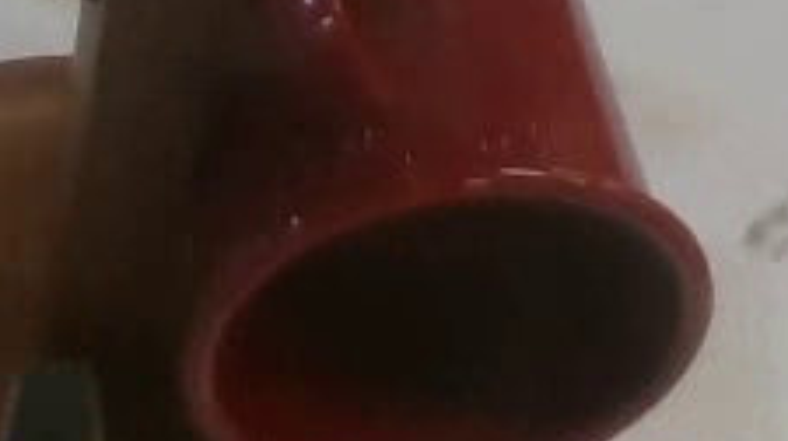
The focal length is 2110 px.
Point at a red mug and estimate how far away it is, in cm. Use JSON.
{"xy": [453, 299], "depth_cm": 44.9}
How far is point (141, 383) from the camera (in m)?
0.448
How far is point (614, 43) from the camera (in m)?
0.560
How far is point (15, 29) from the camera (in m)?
0.534
